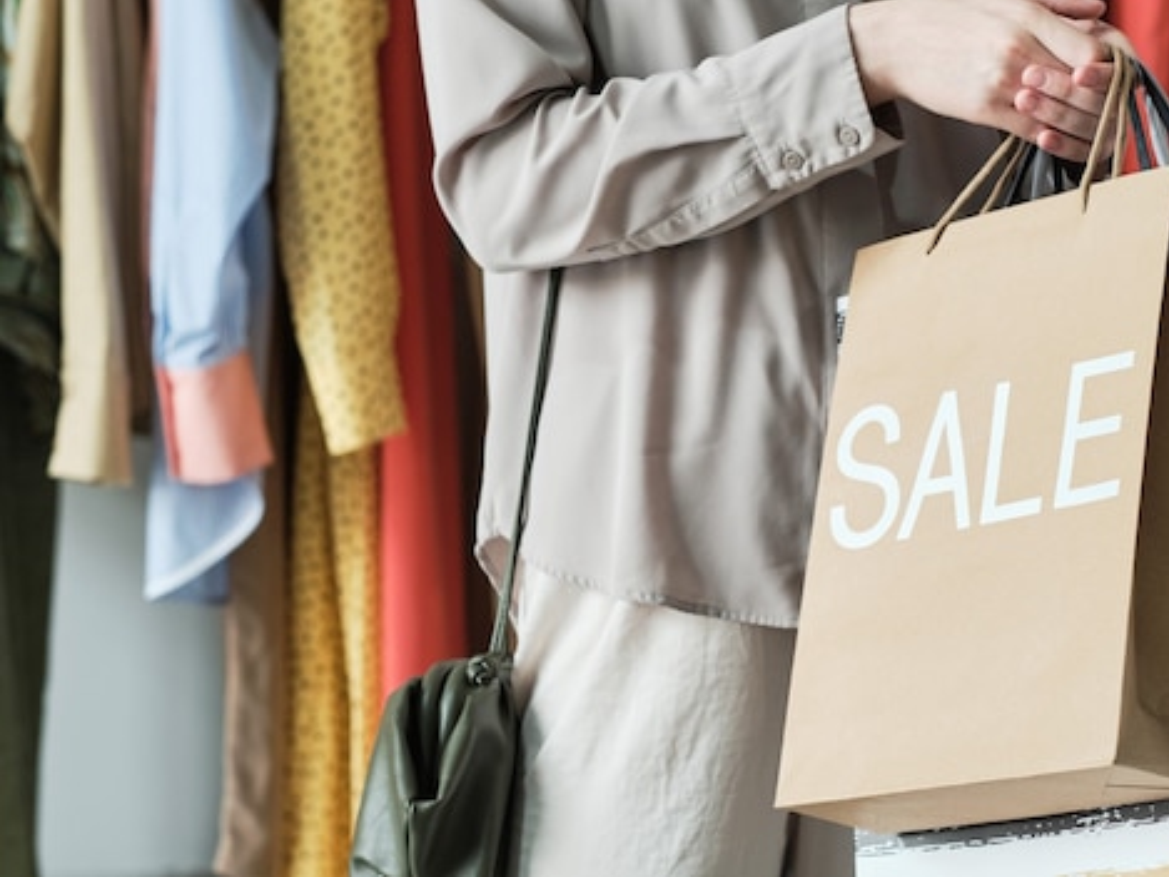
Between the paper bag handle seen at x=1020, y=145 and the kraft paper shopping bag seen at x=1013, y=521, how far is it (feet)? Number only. 0.9
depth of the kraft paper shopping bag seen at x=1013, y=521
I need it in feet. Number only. 5.4
